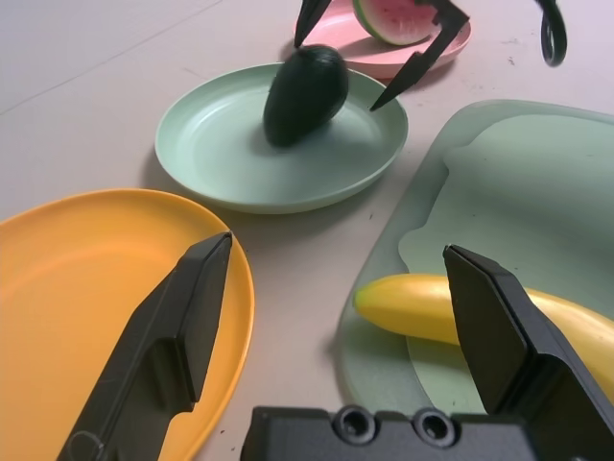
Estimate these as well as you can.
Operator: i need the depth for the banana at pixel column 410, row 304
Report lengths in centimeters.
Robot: 18.0 cm
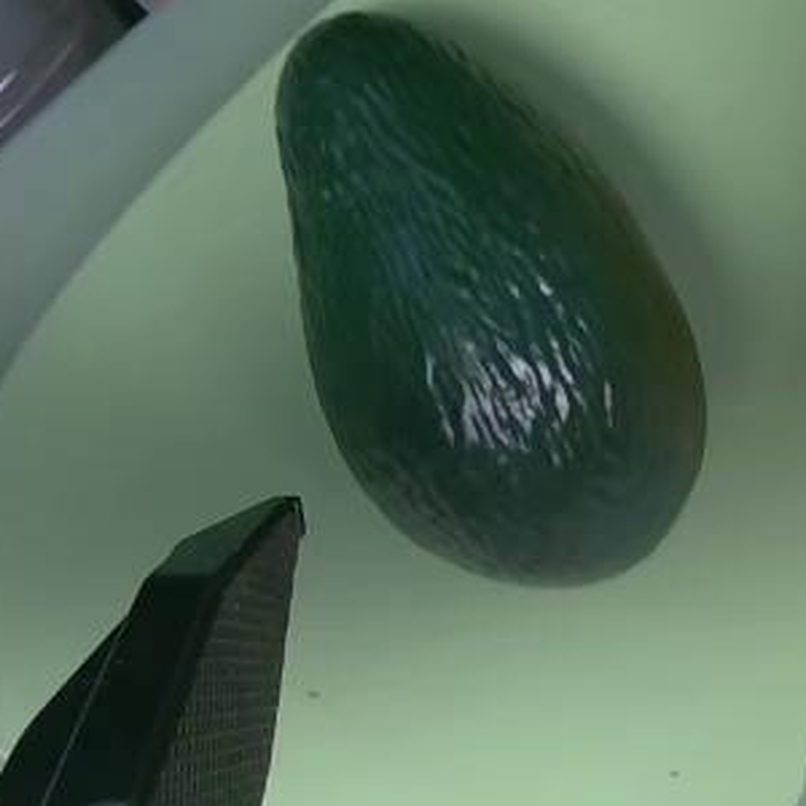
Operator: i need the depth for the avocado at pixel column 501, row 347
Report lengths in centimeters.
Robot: 14.8 cm
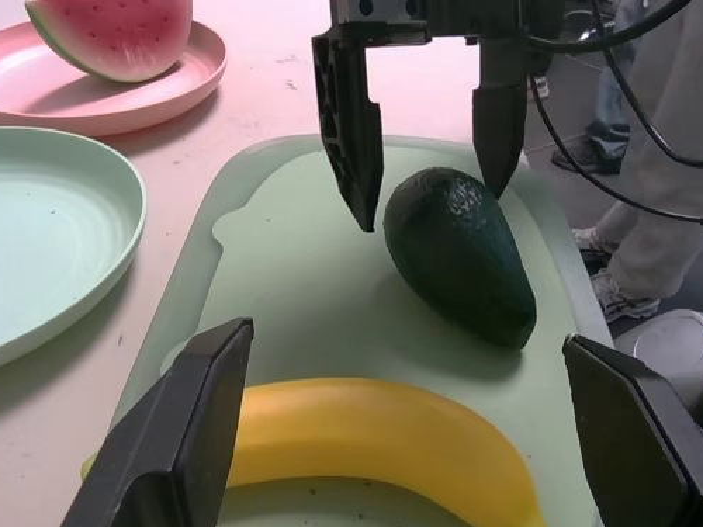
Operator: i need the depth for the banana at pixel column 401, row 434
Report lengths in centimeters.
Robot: 20.0 cm
